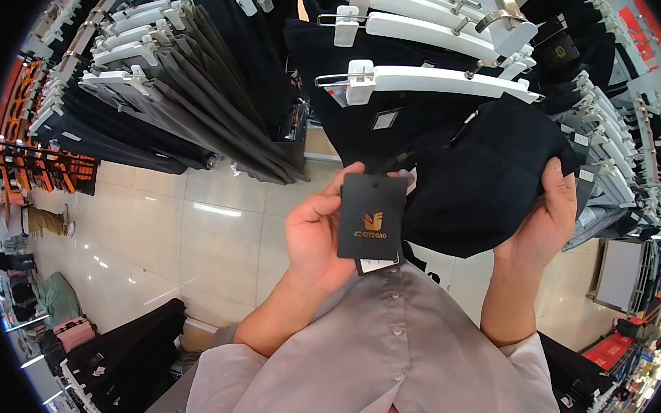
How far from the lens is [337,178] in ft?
0.747

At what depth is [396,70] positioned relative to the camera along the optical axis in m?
0.183

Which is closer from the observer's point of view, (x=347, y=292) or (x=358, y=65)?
(x=358, y=65)

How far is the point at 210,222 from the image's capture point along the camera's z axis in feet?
4.479

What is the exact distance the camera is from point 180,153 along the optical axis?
1055 millimetres

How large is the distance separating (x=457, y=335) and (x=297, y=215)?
0.248 metres

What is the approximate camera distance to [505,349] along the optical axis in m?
0.199

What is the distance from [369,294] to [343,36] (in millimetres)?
343

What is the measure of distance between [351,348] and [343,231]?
0.140m

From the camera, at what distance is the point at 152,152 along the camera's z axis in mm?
957

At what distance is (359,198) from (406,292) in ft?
0.630

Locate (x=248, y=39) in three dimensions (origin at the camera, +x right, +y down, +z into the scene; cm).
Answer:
(-23.5, -45.8, 49.7)

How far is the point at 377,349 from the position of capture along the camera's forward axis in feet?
0.736

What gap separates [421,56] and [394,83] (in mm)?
95

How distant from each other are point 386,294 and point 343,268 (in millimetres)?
129

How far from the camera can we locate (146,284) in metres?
1.966

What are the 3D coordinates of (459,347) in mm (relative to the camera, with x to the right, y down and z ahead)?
(150, 168, 209)

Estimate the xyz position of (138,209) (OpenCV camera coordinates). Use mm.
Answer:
(-1605, 22, 1472)

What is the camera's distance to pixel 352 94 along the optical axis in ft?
0.727
